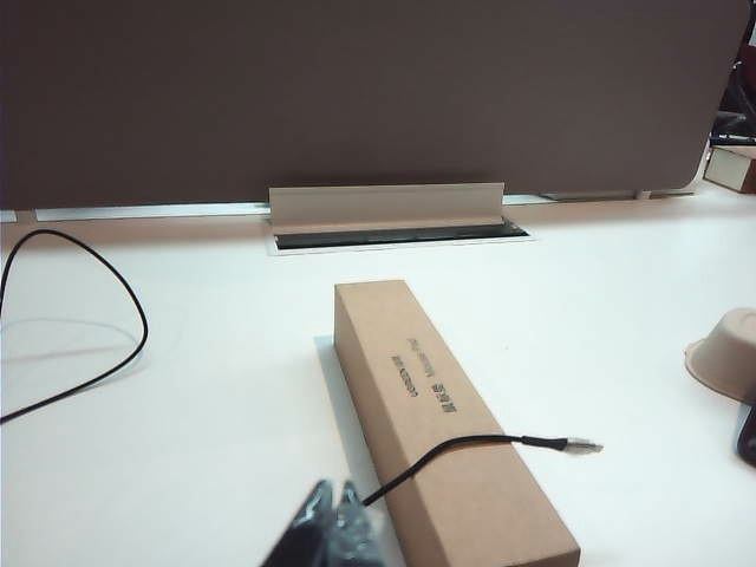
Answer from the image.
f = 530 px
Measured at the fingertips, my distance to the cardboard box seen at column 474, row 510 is 20.0 centimetres.
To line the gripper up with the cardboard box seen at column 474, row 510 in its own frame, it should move 5.2 centimetres right and 15.2 centimetres down.
